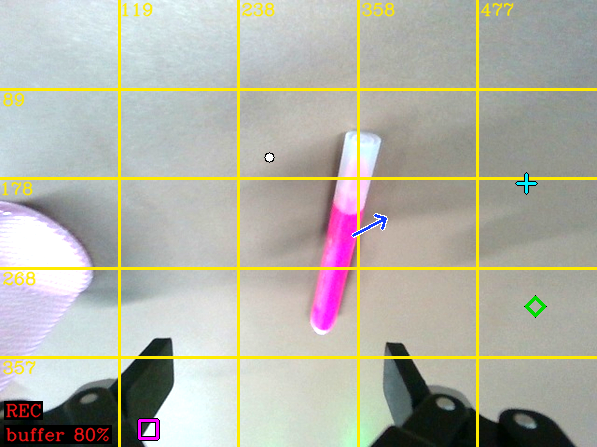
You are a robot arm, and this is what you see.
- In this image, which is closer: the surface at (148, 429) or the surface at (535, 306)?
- The surface at (535, 306), by the look of it.
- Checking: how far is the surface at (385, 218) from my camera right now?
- Around 19.1 cm.
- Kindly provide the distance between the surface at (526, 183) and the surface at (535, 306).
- It's about 9.1 cm.
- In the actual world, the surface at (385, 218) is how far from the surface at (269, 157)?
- They're about 6.9 cm apart.
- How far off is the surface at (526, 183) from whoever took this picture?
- That's 17.0 cm.
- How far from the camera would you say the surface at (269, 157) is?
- That's 17.7 cm.
